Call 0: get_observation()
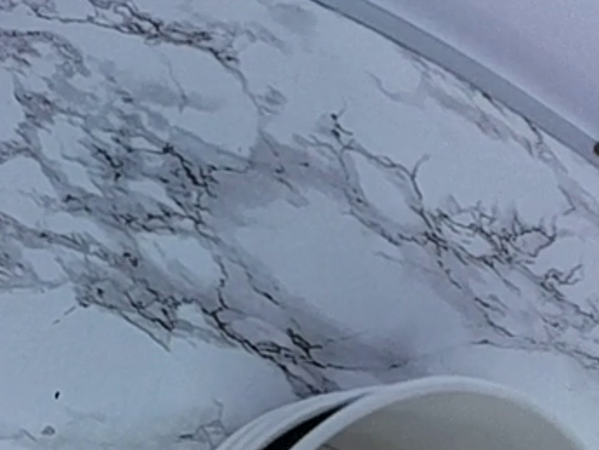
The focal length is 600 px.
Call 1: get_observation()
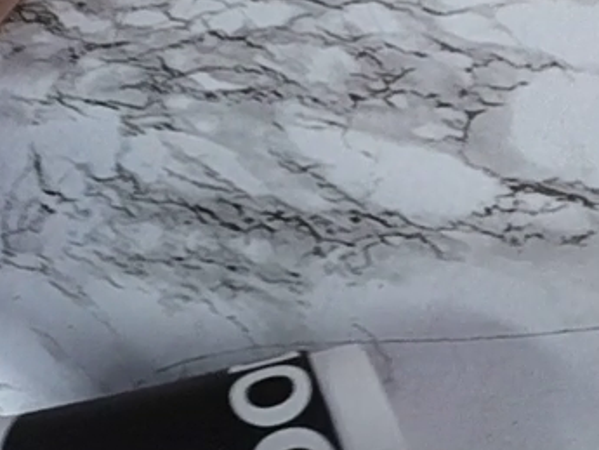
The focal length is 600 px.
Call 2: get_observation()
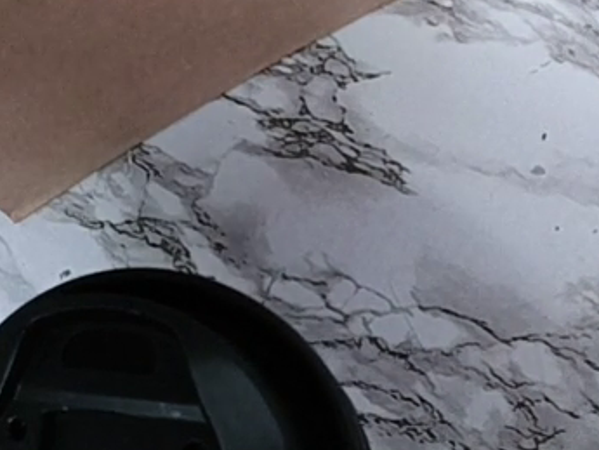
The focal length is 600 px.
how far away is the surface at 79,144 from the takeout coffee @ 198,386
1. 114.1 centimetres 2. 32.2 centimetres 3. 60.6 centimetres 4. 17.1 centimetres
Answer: 4
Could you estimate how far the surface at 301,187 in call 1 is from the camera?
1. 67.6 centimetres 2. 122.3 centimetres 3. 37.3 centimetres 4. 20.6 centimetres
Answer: 4
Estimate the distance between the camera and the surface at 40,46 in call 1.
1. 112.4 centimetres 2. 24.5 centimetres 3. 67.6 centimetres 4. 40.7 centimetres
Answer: 2
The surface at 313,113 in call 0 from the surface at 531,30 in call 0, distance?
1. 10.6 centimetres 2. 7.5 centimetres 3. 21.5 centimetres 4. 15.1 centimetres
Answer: 4
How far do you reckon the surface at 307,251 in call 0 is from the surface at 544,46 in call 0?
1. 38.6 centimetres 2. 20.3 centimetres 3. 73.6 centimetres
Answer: 2
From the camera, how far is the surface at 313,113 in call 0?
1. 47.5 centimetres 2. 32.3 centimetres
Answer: 2
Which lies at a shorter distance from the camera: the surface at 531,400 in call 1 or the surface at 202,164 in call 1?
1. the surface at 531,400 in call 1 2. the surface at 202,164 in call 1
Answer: 1
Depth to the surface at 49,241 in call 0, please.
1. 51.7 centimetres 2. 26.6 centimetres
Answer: 2
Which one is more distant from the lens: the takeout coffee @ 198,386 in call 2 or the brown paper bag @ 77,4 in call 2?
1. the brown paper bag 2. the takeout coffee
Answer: 1
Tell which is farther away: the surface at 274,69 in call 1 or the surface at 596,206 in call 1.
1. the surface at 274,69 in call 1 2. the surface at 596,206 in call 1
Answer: 1
